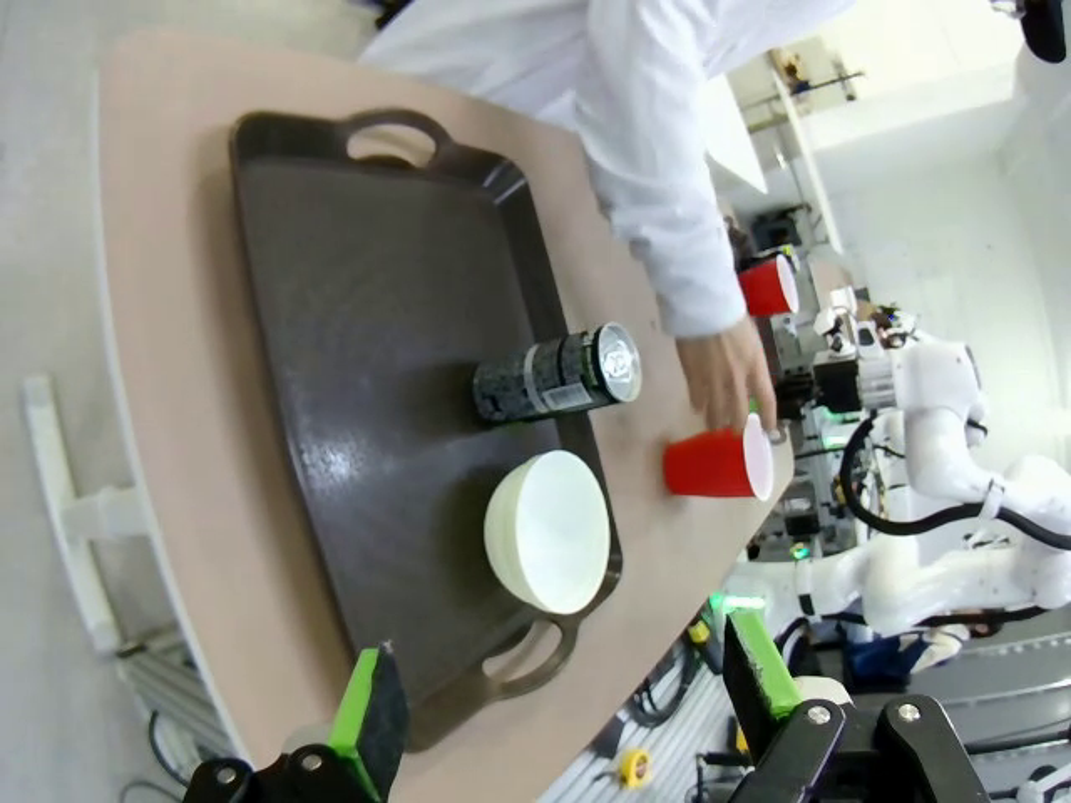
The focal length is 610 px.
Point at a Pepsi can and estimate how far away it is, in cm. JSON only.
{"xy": [561, 373], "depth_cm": 37.5}
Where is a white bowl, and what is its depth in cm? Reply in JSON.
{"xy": [551, 529], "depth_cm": 40.5}
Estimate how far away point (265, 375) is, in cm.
31.0
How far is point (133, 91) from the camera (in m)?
0.252
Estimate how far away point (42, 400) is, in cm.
81.6
